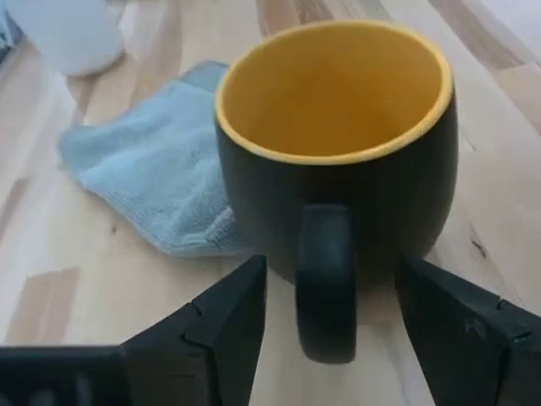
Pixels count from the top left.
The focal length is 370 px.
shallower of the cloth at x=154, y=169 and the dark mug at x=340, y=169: the dark mug
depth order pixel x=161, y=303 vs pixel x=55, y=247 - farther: pixel x=55, y=247
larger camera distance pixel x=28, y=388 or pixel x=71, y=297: pixel x=71, y=297
